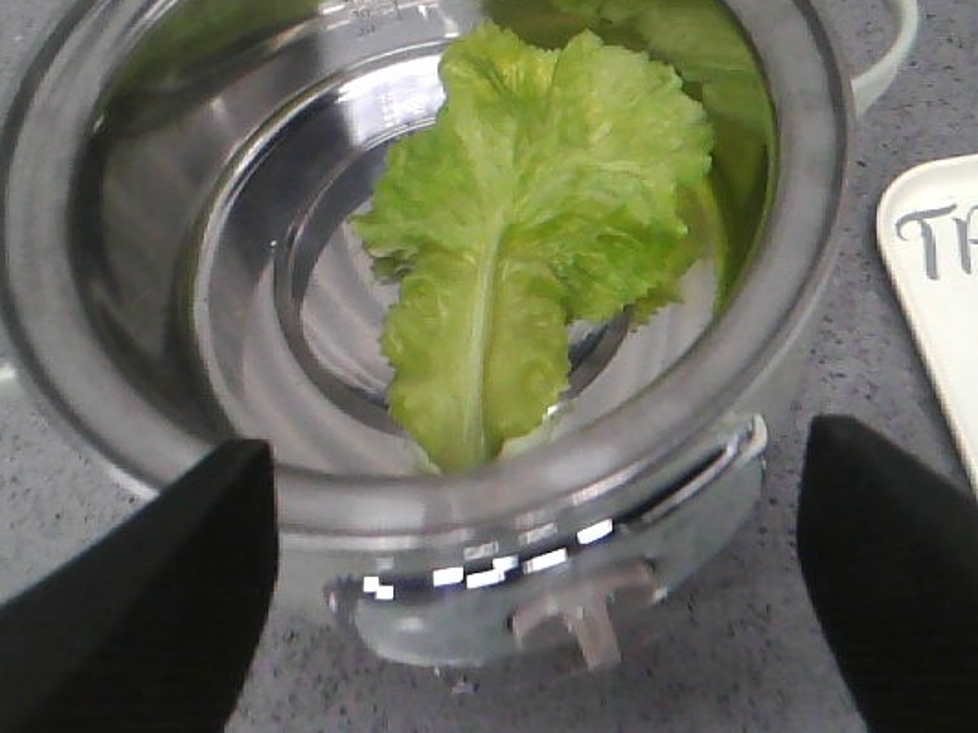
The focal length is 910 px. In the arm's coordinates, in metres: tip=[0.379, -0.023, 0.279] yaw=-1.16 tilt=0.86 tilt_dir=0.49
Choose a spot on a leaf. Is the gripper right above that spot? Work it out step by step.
Leaf: pixel (526, 214)
Where the gripper would land: (562, 593)
Offset right in the image ≈ -0.011 m
Offset up in the image ≈ 0.122 m
Image right, in the arm's axes = (cos(yaw), sin(yaw)) = (cos(-1.16), sin(-1.16)) = (0.399, -0.917)
Image up, in the arm's axes = (-sin(yaw), cos(yaw)) = (0.917, 0.399)
Move = offset right * image right + offset up * image up = -0.011 * (0.399, -0.917) + 0.122 * (0.917, 0.399) = (0.107, 0.059) m
New position = tip + move = (0.379, -0.023) + (0.107, 0.059) = (0.486, 0.036) m
Length of the move = sqrt(0.107^2 + 0.059^2) = 0.122 m
Lined up (within 0.02 m)? 0.122 >= 0.02, so no
